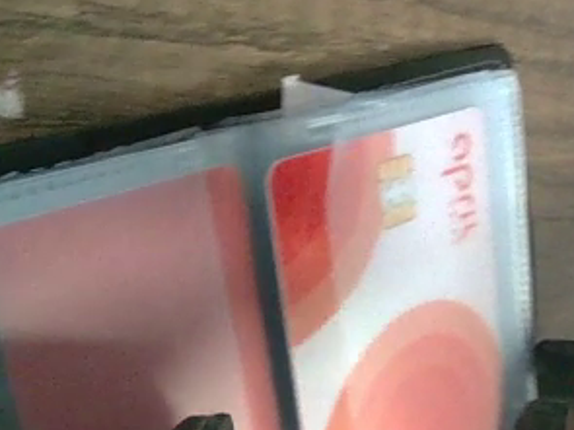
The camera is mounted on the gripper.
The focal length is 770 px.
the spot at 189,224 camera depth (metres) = 0.104
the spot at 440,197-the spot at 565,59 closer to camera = spot at 440,197
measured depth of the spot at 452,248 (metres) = 0.140
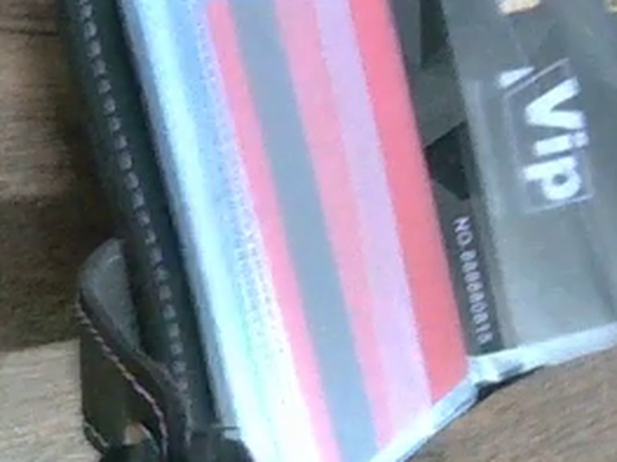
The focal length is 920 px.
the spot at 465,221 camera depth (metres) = 0.196
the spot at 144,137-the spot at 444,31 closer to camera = spot at 144,137
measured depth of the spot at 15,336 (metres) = 0.139
